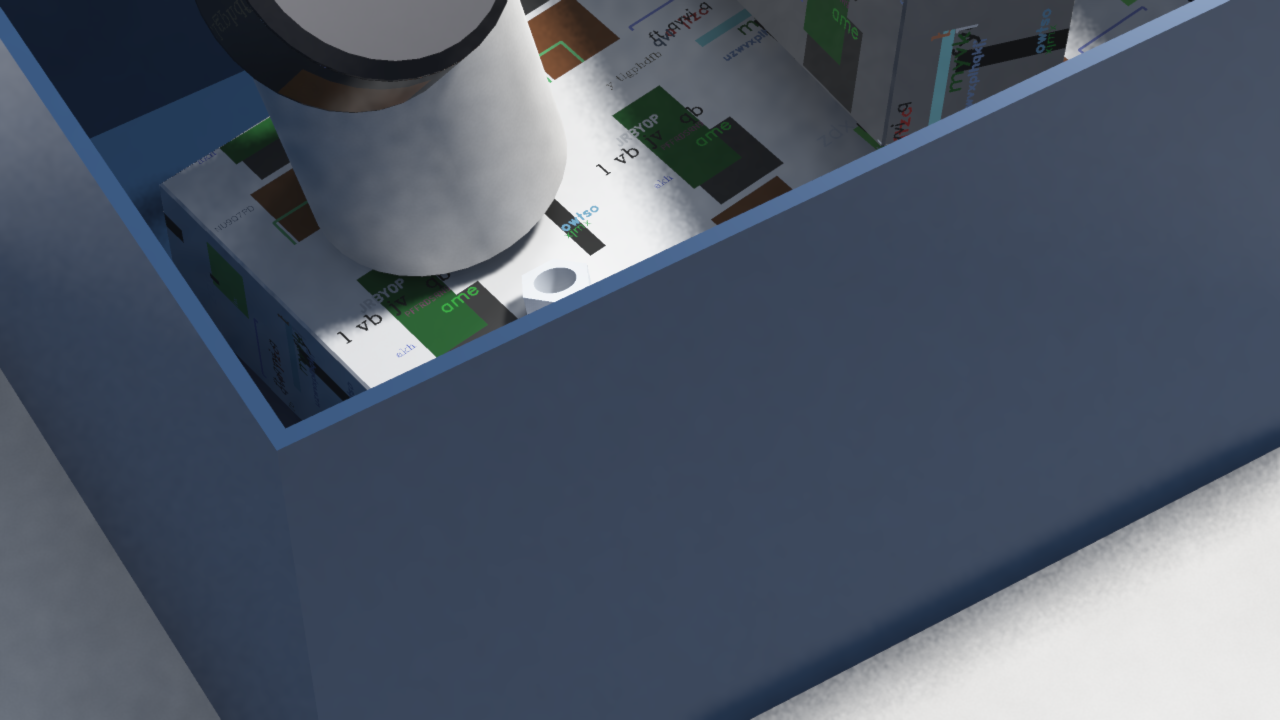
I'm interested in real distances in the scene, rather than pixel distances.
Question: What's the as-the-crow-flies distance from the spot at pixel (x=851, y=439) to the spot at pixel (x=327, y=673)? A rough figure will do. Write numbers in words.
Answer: six inches

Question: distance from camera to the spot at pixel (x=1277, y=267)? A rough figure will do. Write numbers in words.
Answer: forty-five inches

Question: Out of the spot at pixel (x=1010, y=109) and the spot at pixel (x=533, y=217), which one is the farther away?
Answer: the spot at pixel (x=533, y=217)

